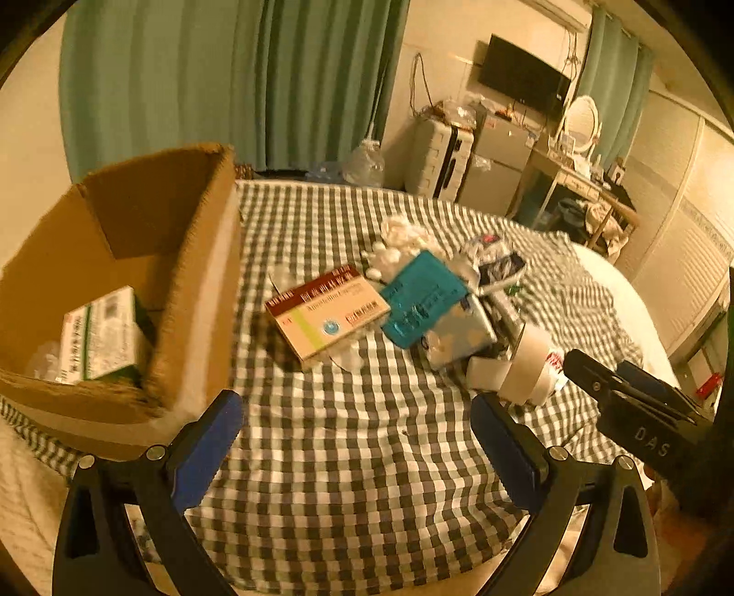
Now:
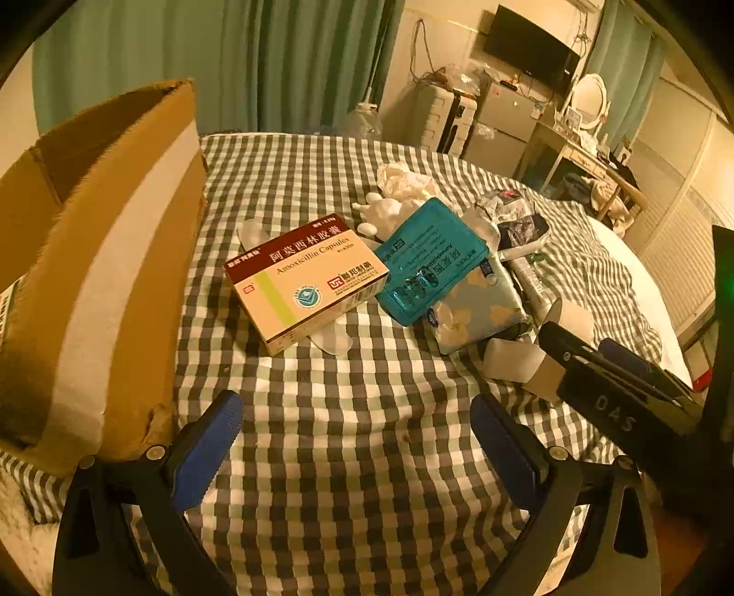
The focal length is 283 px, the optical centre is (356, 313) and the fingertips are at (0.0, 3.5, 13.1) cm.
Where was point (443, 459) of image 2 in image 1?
[433, 448]
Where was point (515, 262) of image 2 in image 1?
[494, 296]
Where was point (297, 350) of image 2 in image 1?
[322, 368]
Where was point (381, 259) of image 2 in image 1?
[385, 298]
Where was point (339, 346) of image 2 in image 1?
[354, 365]
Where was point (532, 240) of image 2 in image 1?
[509, 276]
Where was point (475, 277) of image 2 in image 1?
[457, 310]
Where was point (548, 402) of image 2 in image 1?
[522, 408]
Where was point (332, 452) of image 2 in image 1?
[350, 441]
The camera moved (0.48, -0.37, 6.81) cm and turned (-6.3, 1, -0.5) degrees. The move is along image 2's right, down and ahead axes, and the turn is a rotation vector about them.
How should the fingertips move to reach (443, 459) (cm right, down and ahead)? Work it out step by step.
Same point in image 1: (433, 448)
Lens distortion: significant, but it mostly cancels in the depth
Corrected for the turn = (433, 448) rotated by (6.3, -1, 0.5) degrees = (423, 412)
Shift in y = 412 − 459 = -47 px
Pixels from centre = 412 − 313 = 99 px
Depth = (focal length × move down − pixels from centre × move ahead) ÷ shift = (283 × (-0.37) − 99 × 6.81) ÷ (-47) = (-104.71 − 674.19) ÷ (-47) = -778.9 ÷ (-47) = 16.6 cm
Right of the camera ≈ 5.8 cm
Down from the camera ≈ 9.9 cm
From the fingertips = (right, down, depth) − fingertips = (5.8, 9.9, 16.6) − (0.0, 3.5, 13.1) = (5.8, 6.4, 3.5) cm
Would the fingertips close on that exact spot? no
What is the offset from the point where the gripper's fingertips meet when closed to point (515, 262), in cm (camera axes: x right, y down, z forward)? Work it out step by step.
Same point in image 1: (494, 296)
Lens distortion: too large to triangulate
Depth by eye ≈ 24.4 cm
Right of the camera ≈ 15.6 cm
Down from the camera ≈ -5.0 cm
From the fingertips = (right, down, depth) − fingertips = (15.6, -5.0, 24.4) − (0.0, 3.5, 13.1) = (15.6, -8.5, 11.3) cm
Would the fingertips close on that exact spot? no
